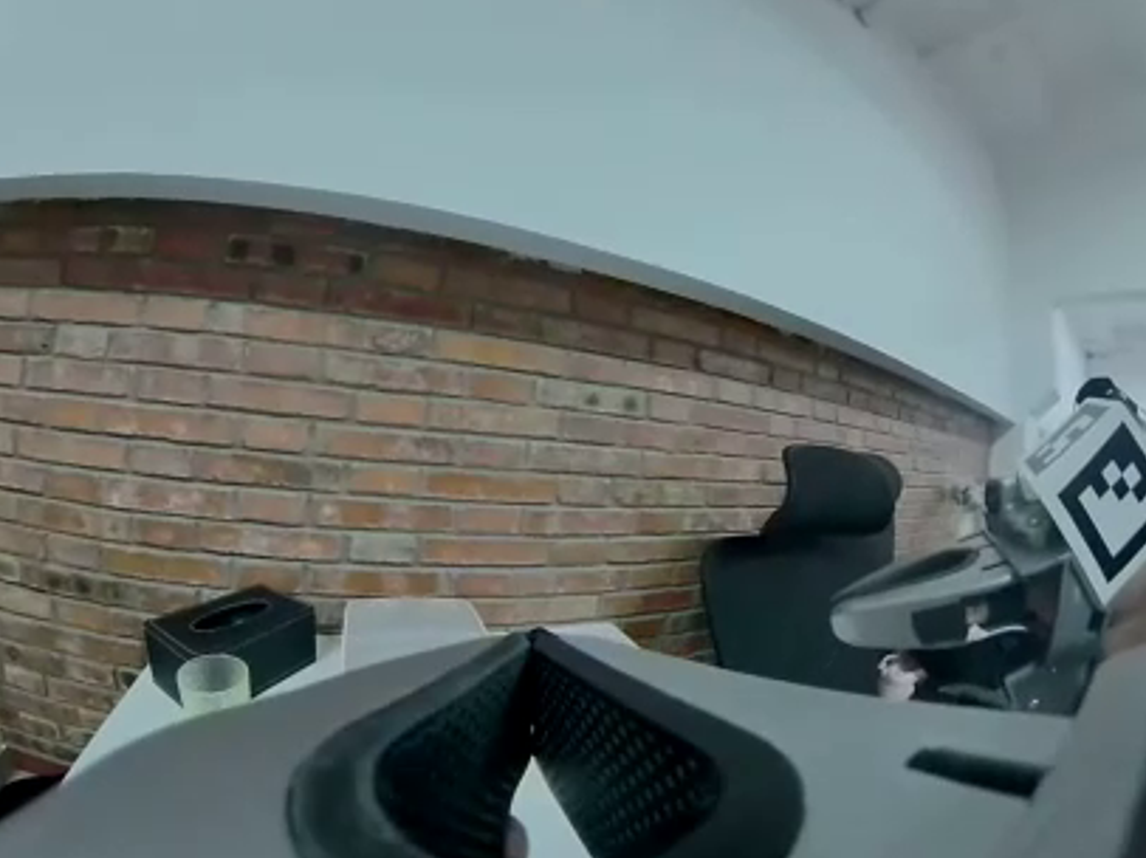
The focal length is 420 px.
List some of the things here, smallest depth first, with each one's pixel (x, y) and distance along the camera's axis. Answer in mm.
- white cup: [207, 684], 359 mm
- black tissue box: [275, 633], 478 mm
- black office chair: [769, 596], 676 mm

